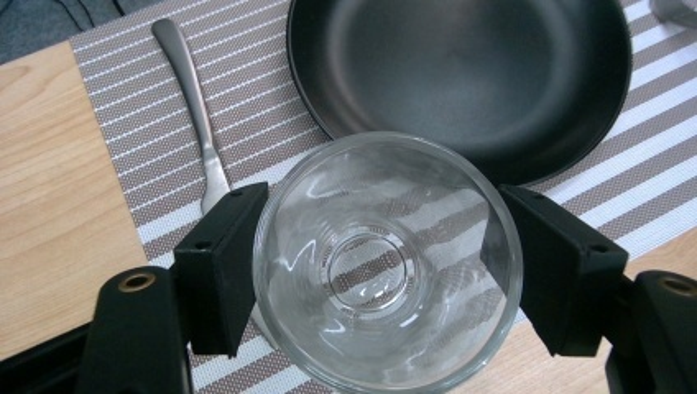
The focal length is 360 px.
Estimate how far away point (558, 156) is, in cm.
20.3
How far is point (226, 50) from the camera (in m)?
0.244
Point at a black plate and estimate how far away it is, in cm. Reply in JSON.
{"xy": [492, 77], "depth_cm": 23.3}
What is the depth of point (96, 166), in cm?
22.6
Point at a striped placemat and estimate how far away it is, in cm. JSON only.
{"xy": [628, 189], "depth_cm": 22.2}
